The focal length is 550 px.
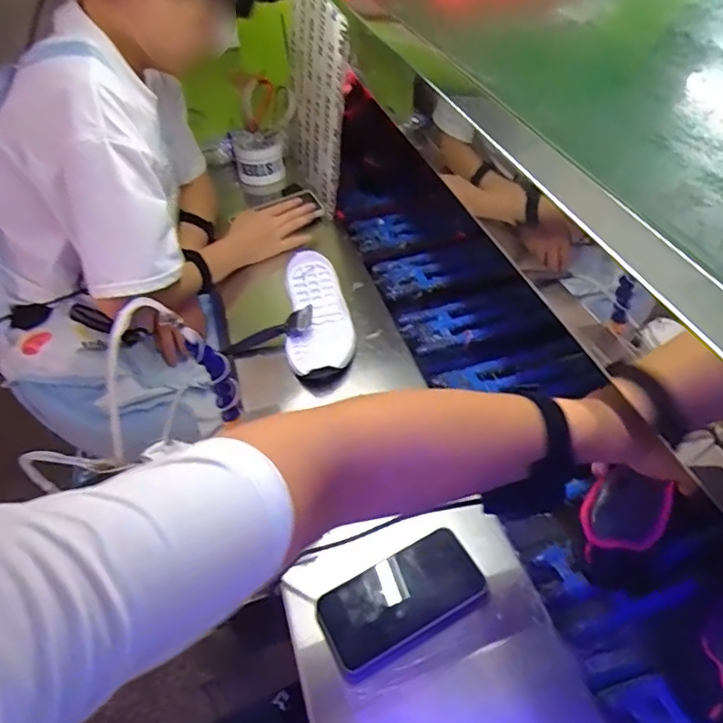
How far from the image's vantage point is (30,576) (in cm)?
21.0

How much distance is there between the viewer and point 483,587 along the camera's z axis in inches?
21.44

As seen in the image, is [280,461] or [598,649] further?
[598,649]

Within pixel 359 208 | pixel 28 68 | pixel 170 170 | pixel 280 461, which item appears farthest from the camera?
pixel 359 208

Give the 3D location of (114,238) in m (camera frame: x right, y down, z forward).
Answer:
(-0.366, -0.183, 0.817)

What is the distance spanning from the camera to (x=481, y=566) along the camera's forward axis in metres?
0.583

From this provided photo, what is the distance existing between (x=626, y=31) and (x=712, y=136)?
27.03 inches

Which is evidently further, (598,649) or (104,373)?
(104,373)

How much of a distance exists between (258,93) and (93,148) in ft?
1.851

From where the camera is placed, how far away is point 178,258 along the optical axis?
31.70 inches

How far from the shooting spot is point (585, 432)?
40.3 centimetres

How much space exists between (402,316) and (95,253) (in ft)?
1.613

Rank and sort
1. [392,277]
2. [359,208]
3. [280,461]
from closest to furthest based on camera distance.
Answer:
[280,461] → [392,277] → [359,208]

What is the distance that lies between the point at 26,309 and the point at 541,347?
0.787 meters

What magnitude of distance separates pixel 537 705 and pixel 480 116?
1120 millimetres

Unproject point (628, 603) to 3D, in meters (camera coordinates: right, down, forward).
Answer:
(0.276, 0.249, 0.569)

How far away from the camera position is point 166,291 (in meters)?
0.786

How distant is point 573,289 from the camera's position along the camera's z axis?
3.610 feet

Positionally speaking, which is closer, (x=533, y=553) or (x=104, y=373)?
(x=533, y=553)

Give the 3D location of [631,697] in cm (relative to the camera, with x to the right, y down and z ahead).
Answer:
(25.8, 32.1, 52.7)

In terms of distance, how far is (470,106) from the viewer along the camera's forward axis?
1.221m

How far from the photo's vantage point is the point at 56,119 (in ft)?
2.249

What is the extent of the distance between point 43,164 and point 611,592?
878 millimetres
